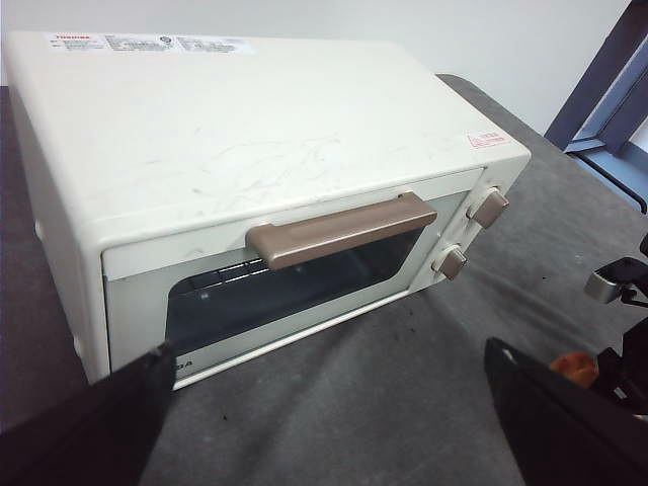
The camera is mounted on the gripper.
(1) what's the side-to-side gap from the fingers to the knob at 484,212
Report lengths in centimetres.
Solution: 13.7 cm to the right.
